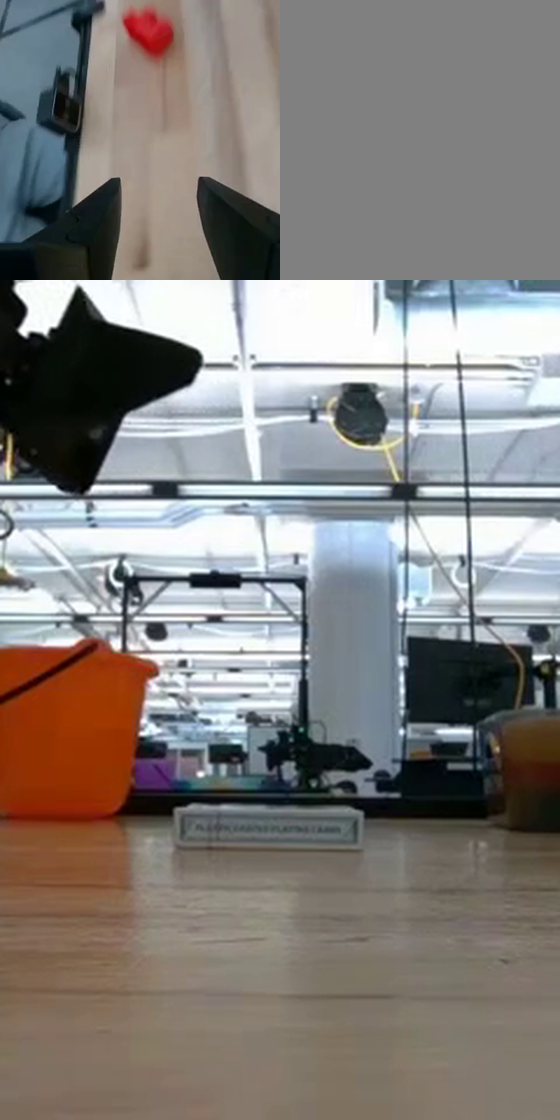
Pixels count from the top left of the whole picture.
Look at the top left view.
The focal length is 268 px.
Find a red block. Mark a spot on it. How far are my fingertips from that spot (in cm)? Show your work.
Where the fingertips would meet: pixel (158, 188), depth ≈ 10.9 cm
Red block: pixel (149, 30), depth ≈ 30.8 cm
Ahead = object depth − fingertip depth = 30.8 − 10.9 = 19.9 cm
Right of the fingertips ≈ 0.9 cm
Down from the fingertips ≈ -14.8 cm
Distance = √(ahead² + right² + down²) = √(19.9² + 0.9² + (-14.8)²) = 24.8 cm
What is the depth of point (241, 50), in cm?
28.0
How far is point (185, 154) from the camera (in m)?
0.266
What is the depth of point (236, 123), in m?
0.254
